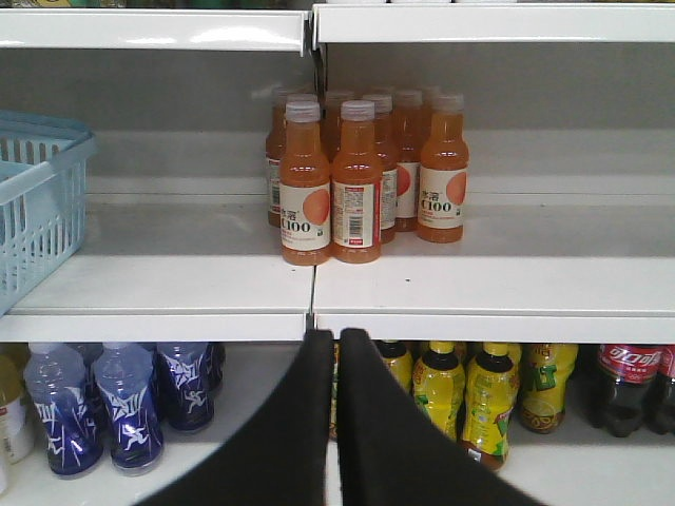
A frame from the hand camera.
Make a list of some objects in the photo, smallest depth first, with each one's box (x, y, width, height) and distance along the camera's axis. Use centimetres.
- orange sauce bottle: [279, 101, 51, 165], 61.4 cm
- orange sauce bottle: [332, 100, 50, 164], 61.9 cm
- orange sauce bottle: [362, 94, 37, 150], 66.0 cm
- dark blue bottle: [24, 344, 78, 134], 66.5 cm
- yellow bottle: [461, 343, 56, 127], 67.2 cm
- pale yellow bottle: [413, 340, 52, 101], 67.3 cm
- dark blue bottle: [94, 343, 69, 132], 67.5 cm
- orange sauce bottle: [321, 90, 33, 72], 68.3 cm
- orange sauce bottle: [417, 95, 52, 147], 68.3 cm
- light blue plastic basket: [0, 111, 96, 205], 69.7 cm
- orange sauce bottle: [392, 90, 30, 142], 71.0 cm
- yellow bottle: [0, 355, 35, 108], 71.7 cm
- orange sauce bottle: [266, 87, 24, 141], 72.8 cm
- orange sauce bottle: [420, 85, 21, 60], 73.1 cm
- yellow bottle: [520, 344, 58, 89], 74.6 cm
- cola bottle: [591, 344, 70, 93], 74.7 cm
- cola bottle: [644, 345, 31, 89], 77.1 cm
- dark blue bottle: [157, 343, 57, 89], 78.0 cm

